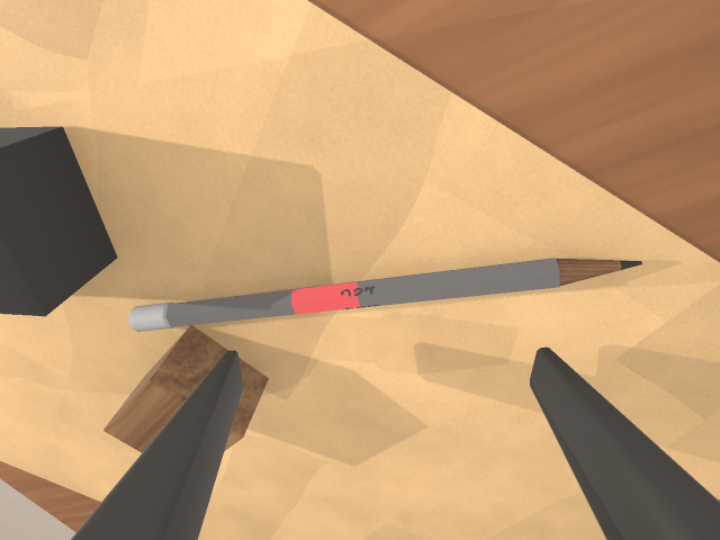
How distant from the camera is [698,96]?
0.289ft

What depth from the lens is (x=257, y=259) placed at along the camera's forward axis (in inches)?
4.95

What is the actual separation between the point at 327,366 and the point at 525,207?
0.270ft

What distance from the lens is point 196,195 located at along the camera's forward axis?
0.12 m

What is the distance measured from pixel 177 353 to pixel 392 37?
0.11 metres

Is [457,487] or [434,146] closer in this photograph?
[434,146]

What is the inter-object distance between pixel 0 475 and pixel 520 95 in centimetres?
30.8

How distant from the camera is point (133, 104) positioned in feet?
0.35

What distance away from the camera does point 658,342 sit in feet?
0.40

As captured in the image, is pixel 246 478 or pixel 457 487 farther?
pixel 246 478

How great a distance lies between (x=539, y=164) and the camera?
9.9 cm

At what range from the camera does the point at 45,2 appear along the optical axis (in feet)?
0.32

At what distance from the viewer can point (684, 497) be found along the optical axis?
0.243 ft

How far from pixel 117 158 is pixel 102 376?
0.10m

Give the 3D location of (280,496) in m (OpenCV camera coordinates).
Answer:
(-0.037, 0.106, 0.197)

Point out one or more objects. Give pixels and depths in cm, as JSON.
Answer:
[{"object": "block", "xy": [177, 388], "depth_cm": 12.7}, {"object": "pencil", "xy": [376, 293], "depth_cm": 11.6}]

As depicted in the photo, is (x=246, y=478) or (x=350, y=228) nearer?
(x=350, y=228)

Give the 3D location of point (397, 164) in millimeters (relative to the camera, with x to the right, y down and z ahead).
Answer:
(9, -26, 104)
